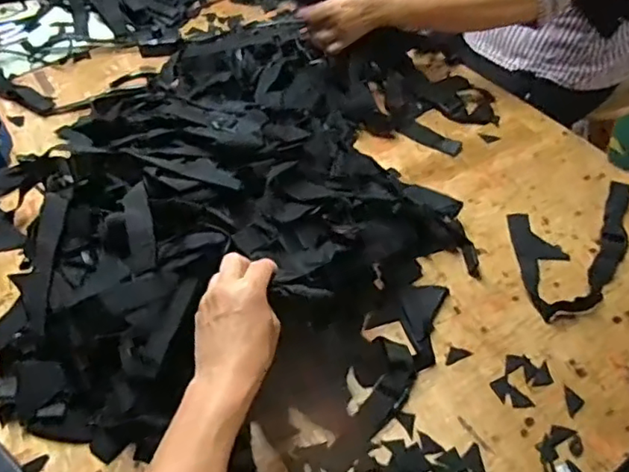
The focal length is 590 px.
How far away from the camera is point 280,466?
54.9cm

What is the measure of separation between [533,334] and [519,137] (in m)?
0.323

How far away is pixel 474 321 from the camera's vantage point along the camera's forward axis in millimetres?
636

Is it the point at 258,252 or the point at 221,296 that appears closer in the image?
the point at 221,296

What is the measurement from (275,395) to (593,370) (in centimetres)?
32.7

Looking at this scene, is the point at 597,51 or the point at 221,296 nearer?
the point at 221,296

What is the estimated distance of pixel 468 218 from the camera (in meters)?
0.732

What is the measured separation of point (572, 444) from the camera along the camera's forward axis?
549 mm

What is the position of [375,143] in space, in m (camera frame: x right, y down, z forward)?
(0.087, -0.132, 0.836)

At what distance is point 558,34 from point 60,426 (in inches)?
35.77

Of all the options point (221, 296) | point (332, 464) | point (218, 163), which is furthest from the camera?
point (218, 163)

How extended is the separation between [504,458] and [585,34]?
0.729 metres

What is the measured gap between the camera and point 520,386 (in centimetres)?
58.5

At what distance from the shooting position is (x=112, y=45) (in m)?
1.052

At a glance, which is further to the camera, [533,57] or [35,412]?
[533,57]

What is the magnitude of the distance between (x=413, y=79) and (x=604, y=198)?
0.327 m

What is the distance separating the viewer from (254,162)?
64.1 cm

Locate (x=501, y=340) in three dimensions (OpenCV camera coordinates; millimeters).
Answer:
(197, 111, 616)

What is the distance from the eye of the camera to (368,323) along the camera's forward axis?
2.083ft

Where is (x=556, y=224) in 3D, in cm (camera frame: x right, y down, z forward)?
(29.9, -1.4, 71.8)

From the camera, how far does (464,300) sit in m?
0.654

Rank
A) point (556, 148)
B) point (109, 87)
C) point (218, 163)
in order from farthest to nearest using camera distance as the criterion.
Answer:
point (109, 87) > point (556, 148) > point (218, 163)

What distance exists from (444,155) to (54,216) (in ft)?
1.627
